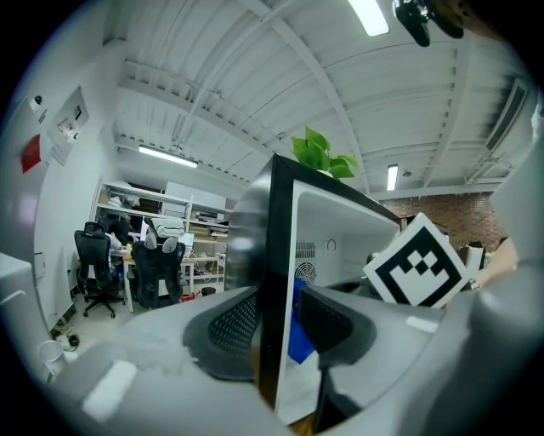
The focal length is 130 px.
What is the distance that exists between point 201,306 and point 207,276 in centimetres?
345.3

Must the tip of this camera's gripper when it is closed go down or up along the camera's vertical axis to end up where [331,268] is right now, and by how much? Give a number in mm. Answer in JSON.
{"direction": "down", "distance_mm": 112}

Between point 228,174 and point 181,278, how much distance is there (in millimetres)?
2916

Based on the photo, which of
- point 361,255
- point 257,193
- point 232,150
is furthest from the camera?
point 232,150

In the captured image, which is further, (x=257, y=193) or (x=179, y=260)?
(x=179, y=260)

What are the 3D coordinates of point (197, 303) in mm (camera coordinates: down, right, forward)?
(51, -49, 64)

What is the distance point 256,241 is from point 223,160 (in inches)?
131.95

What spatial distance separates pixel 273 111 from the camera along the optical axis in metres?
1.519

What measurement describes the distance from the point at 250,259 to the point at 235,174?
379.5cm

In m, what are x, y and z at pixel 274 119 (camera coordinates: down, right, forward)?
(-1.568, -0.042, 1.672)

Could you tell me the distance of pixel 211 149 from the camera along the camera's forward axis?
2.394 metres

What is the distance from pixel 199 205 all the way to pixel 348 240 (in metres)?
3.323

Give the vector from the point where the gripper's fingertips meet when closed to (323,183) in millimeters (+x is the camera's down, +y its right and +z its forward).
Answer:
(-96, 44, 25)

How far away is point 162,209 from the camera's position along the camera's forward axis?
2.846 meters

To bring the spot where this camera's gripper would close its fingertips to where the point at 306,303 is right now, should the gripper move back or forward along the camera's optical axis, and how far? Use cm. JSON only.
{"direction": "back", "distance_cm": 2.5}

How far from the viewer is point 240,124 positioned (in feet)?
5.873

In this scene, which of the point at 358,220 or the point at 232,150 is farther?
the point at 232,150

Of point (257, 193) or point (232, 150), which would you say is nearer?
point (257, 193)

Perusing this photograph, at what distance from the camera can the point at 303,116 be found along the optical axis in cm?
155.8

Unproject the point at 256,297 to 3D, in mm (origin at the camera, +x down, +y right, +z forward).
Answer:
(66, -18, 101)

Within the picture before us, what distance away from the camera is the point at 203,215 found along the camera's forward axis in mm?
3050

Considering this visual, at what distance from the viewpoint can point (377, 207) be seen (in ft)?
0.668

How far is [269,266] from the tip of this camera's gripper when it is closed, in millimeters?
20

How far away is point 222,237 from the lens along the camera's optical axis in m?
3.177

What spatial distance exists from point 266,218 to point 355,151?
2.618m

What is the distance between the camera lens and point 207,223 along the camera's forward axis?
115.20 inches

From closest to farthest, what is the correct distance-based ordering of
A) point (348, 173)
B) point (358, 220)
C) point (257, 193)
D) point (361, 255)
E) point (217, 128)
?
point (257, 193) < point (358, 220) < point (348, 173) < point (361, 255) < point (217, 128)
